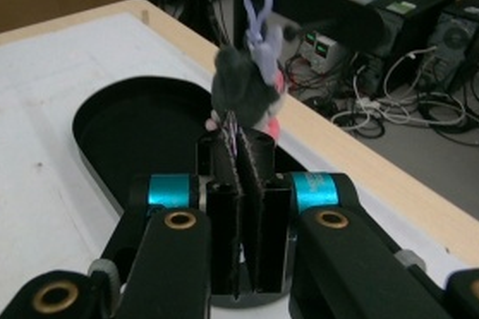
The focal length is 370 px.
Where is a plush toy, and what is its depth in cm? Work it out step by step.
Pixel: (248, 83)
Endpoints: (218, 51), (277, 59)
Size in the image = √((277 - 218)² + (59 - 51)²) = 60 px
True size ≈ 4.2 cm
Distance = focal length · true size / size in the image = 370 · 4.2 / 60 = 25.9 cm
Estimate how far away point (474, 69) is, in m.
1.538
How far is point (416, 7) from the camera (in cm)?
135.4
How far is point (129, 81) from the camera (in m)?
0.446
